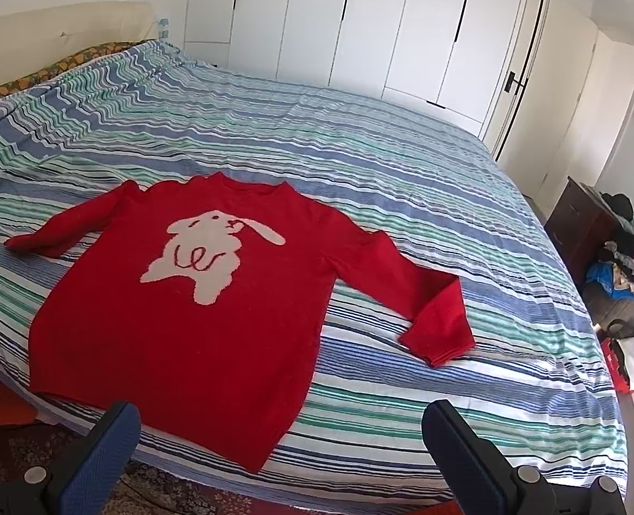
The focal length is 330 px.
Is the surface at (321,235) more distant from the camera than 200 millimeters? Yes.
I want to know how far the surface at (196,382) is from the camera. 288 millimeters.
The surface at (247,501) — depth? 557 millimeters.
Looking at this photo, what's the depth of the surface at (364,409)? 305 millimeters.
